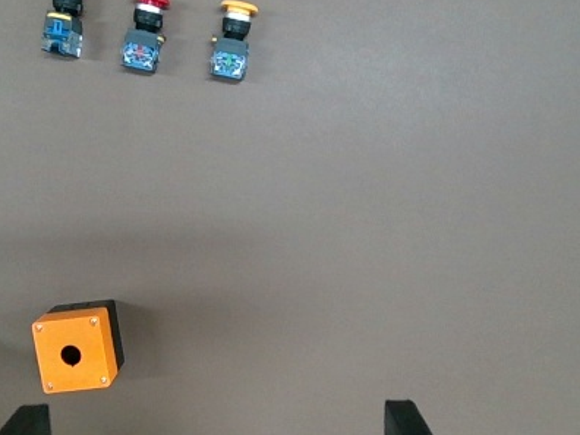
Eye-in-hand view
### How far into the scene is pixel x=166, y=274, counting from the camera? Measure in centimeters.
63.6 centimeters

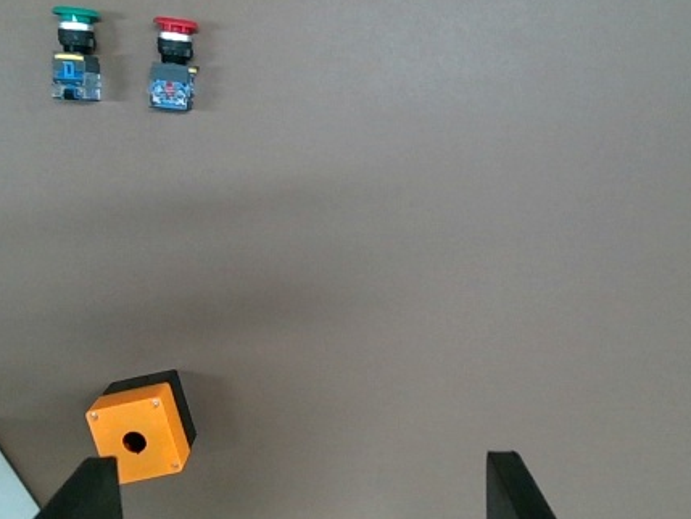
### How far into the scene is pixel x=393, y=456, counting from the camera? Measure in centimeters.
66.0 centimeters

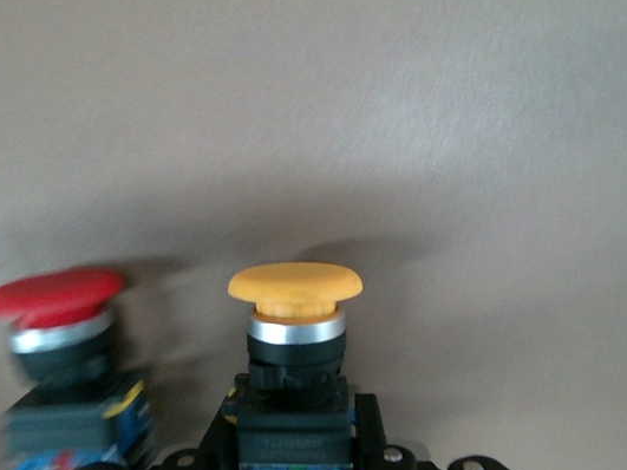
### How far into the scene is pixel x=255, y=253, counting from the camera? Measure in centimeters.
16.9 centimeters

